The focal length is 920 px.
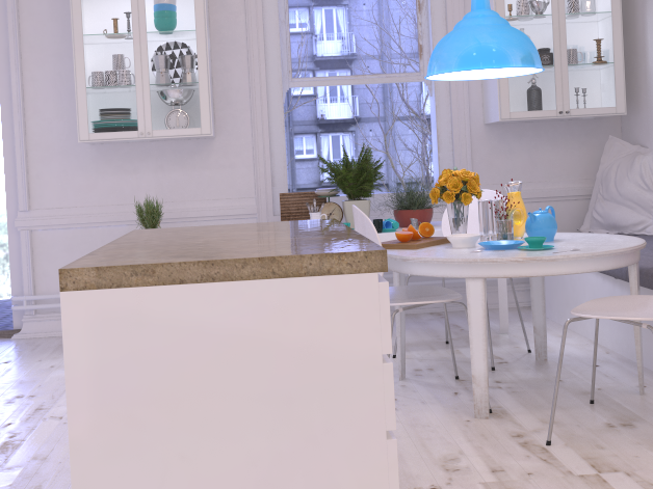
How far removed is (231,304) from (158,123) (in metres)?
3.95

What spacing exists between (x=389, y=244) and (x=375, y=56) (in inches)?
97.5

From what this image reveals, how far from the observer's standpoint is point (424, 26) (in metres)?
6.22

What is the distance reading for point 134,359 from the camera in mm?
1843

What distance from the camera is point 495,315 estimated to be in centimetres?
596

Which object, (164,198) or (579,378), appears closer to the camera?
(579,378)

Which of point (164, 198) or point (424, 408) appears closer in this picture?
point (424, 408)

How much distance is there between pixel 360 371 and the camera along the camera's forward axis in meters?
1.88

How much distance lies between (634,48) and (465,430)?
346 cm

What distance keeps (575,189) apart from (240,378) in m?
4.79

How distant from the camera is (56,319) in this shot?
6.04 meters

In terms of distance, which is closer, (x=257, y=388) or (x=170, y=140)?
(x=257, y=388)

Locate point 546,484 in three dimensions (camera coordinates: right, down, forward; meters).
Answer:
(0.68, 0.74, 2.91)

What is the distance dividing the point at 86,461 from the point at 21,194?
14.5 ft

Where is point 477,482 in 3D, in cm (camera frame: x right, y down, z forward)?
(47, 74, 295)

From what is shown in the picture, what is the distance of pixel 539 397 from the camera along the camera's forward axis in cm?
392

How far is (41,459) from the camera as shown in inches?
134

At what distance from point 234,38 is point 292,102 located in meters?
3.39

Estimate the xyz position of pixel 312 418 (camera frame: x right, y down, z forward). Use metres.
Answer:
(-0.03, 0.35, 1.88)

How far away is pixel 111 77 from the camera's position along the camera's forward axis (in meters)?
5.56

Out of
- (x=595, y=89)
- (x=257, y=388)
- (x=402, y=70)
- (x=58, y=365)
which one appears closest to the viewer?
(x=257, y=388)

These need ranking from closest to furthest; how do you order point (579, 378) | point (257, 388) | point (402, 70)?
point (257, 388) → point (579, 378) → point (402, 70)

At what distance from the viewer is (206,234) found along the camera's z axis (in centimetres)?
259
